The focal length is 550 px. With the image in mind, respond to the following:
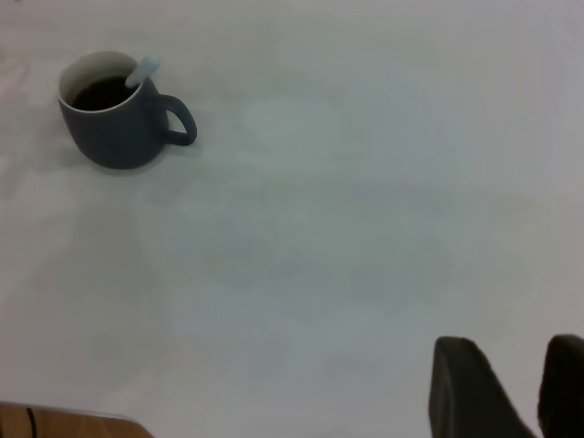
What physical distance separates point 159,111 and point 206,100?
0.096 meters

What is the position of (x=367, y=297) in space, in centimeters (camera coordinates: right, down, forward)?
(7.4, 6.8, 51.3)

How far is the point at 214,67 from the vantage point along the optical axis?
661 mm

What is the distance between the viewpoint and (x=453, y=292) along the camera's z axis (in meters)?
0.514

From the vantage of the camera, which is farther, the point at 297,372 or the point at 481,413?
the point at 297,372

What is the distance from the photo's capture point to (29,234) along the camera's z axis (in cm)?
55.3

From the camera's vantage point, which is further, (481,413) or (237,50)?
(237,50)

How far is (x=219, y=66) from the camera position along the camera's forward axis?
66.1 cm

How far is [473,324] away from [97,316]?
1.113 feet

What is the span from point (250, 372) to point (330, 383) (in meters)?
0.069

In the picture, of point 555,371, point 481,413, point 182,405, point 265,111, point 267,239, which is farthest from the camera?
point 265,111

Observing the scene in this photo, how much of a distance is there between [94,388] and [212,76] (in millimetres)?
368

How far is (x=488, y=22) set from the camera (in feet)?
2.267

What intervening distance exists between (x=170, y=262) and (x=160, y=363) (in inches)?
3.85

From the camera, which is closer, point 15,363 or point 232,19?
point 15,363

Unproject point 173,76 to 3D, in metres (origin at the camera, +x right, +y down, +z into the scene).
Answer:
(-0.133, -0.173, 0.654)

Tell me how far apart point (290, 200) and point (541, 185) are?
0.257m

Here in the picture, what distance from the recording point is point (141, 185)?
1.900 feet

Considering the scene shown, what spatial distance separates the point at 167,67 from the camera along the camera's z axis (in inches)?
25.99

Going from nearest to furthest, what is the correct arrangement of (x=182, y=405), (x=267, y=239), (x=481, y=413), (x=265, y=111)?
(x=481, y=413) < (x=182, y=405) < (x=267, y=239) < (x=265, y=111)

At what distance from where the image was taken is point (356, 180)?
0.578 metres

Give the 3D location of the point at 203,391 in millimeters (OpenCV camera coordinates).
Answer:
(-70, 143, 473)

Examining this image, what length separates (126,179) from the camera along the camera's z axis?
0.583 m
